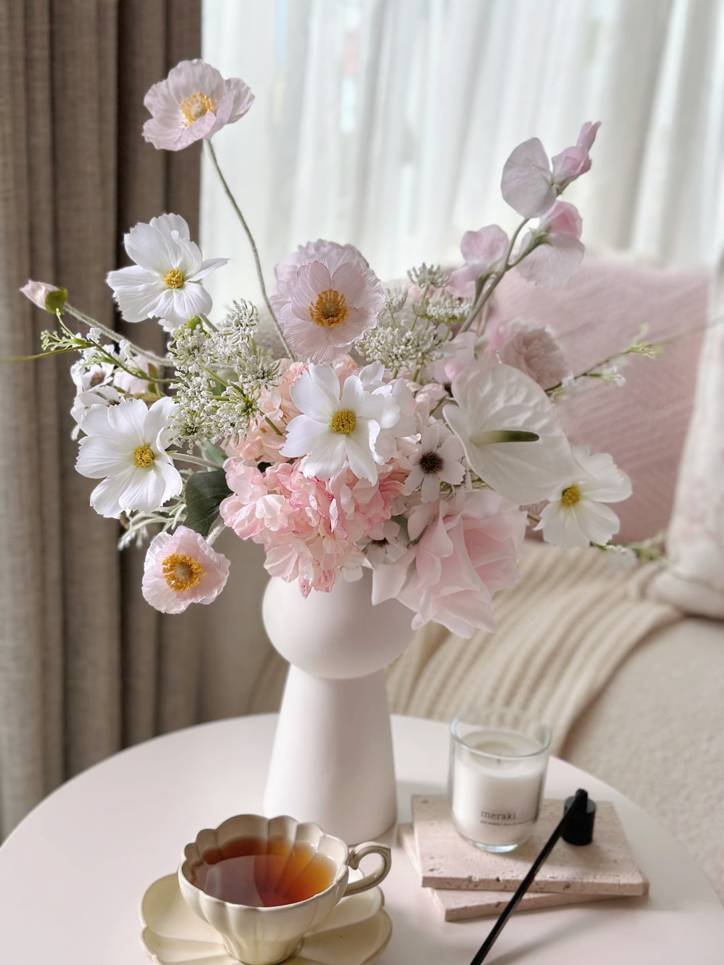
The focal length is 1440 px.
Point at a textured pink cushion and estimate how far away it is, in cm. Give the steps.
Position in the image: (649, 381)
Opposite edges: (598, 260), (664, 528)
Apparent size = sqrt((664 - 598)^2 + (528 - 260)^2) = 276 px
Physical size: about 33.6 cm
Distance = focal length * physical size / apparent size = 1440 * 33.6 / 276 = 175.3 cm
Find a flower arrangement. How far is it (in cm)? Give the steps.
Position in the image: (336, 403)
Opposite edges: (46, 350), (621, 470)
Apparent size = sqrt((621 - 46)^2 + (470 - 350)^2) = 587 px
Physical size: about 37.3 cm
Distance = focal length * physical size / apparent size = 1440 * 37.3 / 587 = 91.5 cm
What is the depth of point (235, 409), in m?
0.892
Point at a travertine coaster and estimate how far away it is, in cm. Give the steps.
Position in the image: (515, 864)
Opposite edges: (416, 846), (636, 866)
Apparent size = sqrt((636 - 416)^2 + (866 - 846)^2) = 221 px
Physical size: about 16.2 cm
Distance = focal length * physical size / apparent size = 1440 * 16.2 / 221 = 105.6 cm
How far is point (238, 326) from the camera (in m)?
0.890
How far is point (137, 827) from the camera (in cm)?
112.3
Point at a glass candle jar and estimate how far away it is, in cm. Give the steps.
Position in the image: (496, 776)
Opposite edges: (493, 850), (500, 708)
Apparent size = sqrt((500 - 493)^2 + (850 - 708)^2) = 142 px
Physical size: about 10.5 cm
Distance = focal length * physical size / apparent size = 1440 * 10.5 / 142 = 106.5 cm
